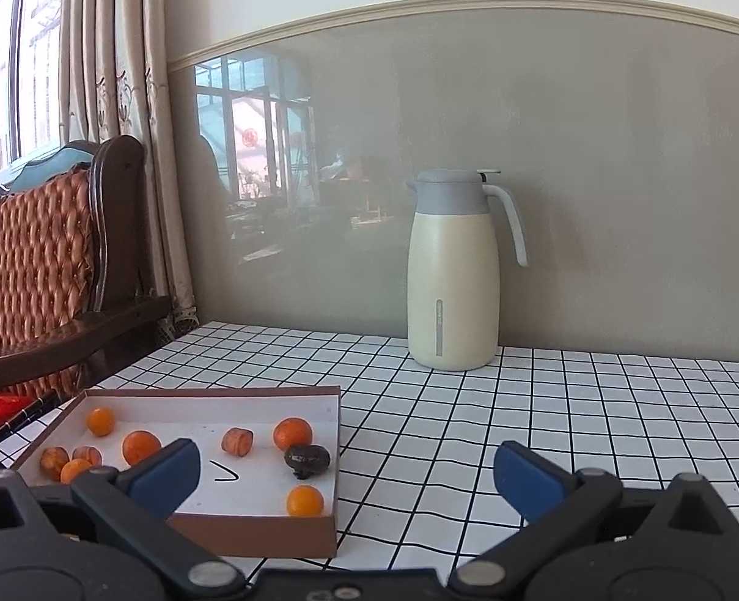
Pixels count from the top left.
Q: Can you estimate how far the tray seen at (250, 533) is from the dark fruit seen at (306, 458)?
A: 10.8 centimetres.
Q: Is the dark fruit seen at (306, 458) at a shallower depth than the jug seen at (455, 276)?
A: Yes.
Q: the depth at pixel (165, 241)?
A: 86.1 centimetres.
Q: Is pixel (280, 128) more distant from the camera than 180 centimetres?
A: No.
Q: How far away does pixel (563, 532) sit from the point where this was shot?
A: 6.4 centimetres.
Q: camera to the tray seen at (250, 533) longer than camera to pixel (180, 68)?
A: No.
